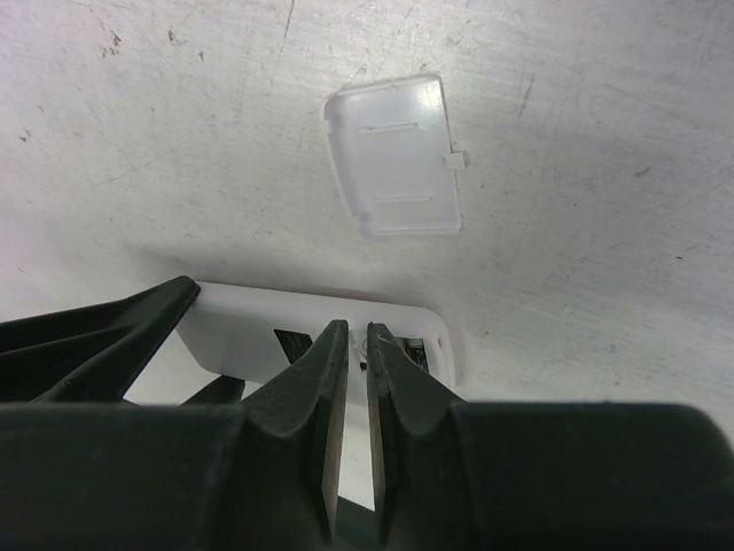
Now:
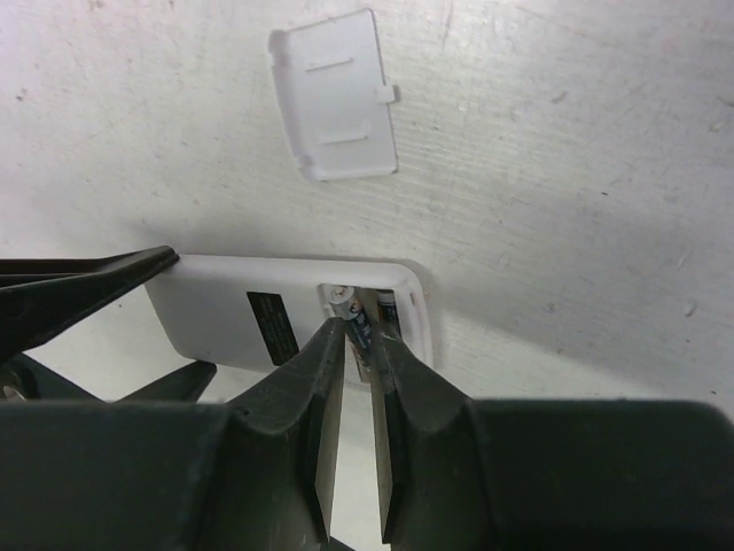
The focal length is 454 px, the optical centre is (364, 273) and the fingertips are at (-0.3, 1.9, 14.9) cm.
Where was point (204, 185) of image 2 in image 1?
[245, 230]
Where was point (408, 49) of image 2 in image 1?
[480, 118]
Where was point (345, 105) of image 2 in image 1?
[407, 167]
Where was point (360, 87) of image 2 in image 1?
[425, 151]
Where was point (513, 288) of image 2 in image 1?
[575, 332]
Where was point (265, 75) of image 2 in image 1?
[315, 133]
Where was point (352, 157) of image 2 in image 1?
[413, 215]
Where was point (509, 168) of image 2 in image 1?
[582, 231]
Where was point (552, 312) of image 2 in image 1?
[613, 352]
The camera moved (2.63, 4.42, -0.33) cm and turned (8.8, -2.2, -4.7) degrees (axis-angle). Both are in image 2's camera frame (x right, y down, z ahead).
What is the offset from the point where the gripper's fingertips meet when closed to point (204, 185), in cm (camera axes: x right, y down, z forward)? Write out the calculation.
In image 1: (245, 230)
Lens distortion: small
Corrected for the turn = (245, 230) rotated by (-8.8, 2.2, 4.7) degrees = (265, 291)
Parallax in y = 291 - 185 = 106 px
Pixels from centre = 291 - 273 = 18 px
Depth = (focal length * move down - pixels from centre * move ahead) / parallax = (454 * 4.42 - 18 * (-0.33)) / 106 = (2006.68 - (-5.94)) / 106 = 2012.62 / 106 = 19.0 cm
Right of the camera = (x - centre x) * depth / focal length = (204 - 364) * 19.0 / 454 = -6.7 cm
Down from the camera = (y - centre y) * depth / focal length = (185 - 273) * 19.0 / 454 = -3.7 cm
Offset = (right, down, depth) - fingertips = (-6.7, -3.7, 19.0) - (-0.3, 1.9, 14.9) = (-6.4, -5.6, 4.1) cm
Between the fingers? no
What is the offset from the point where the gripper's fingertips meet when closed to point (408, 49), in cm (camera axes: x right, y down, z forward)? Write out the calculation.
In image 1: (480, 118)
Lens distortion: small
Corrected for the turn = (480, 118) rotated by (-8.8, 2.2, 4.7) degrees = (503, 202)
Parallax in y = 202 - 49 = 153 px
Pixels from centre = 202 - 273 = -71 px
Depth = (focal length * move down - pixels from centre * move ahead) / parallax = (454 * 4.42 - (-71) * (-0.33)) / 153 = (2006.68 - 23.43) / 153 = 1983.25 / 153 = 13.0 cm
Right of the camera = (x - centre x) * depth / focal length = (408 - 364) * 13.0 / 454 = 1.3 cm
Down from the camera = (y - centre y) * depth / focal length = (49 - 273) * 13.0 / 454 = -6.4 cm
Offset = (right, down, depth) - fingertips = (1.3, -6.4, 13.0) - (-0.3, 1.9, 14.9) = (1.6, -8.3, -1.9) cm
Between the fingers? no
